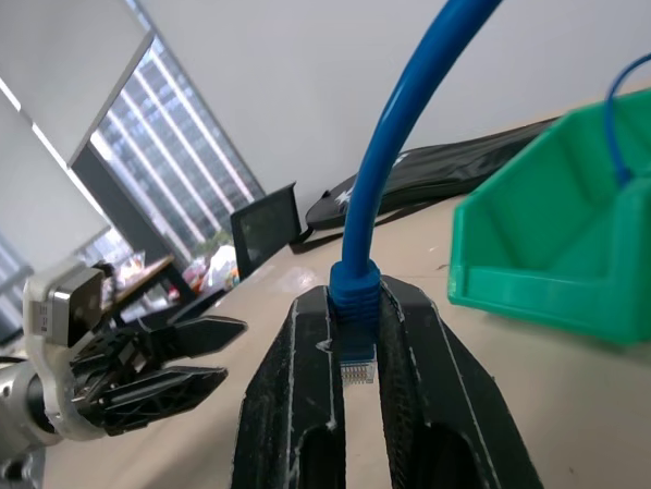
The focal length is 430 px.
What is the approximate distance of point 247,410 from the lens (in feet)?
0.210

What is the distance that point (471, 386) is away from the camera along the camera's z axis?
0.064 m

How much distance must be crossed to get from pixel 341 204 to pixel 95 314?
461 mm

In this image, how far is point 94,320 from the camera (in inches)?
10.53

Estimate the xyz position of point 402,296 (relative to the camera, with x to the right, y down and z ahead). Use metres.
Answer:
(0.015, 0.010, 0.083)

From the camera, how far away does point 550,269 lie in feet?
0.899

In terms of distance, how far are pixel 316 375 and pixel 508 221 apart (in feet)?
0.805

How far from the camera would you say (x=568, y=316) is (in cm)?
20.1

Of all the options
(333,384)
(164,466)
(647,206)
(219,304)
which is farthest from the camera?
(219,304)

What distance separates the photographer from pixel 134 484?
0.337m

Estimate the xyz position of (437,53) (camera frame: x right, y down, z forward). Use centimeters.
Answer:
(1.7, -2.9, 6.5)

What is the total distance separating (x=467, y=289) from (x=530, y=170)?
94mm

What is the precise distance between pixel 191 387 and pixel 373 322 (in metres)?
0.173

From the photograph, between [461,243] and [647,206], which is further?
[461,243]

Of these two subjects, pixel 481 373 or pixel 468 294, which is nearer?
pixel 481 373

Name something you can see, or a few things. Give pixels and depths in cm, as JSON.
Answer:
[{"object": "plug", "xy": [356, 370], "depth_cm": 9.6}]

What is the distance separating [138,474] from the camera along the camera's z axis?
34.6cm

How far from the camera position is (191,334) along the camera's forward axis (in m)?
0.296
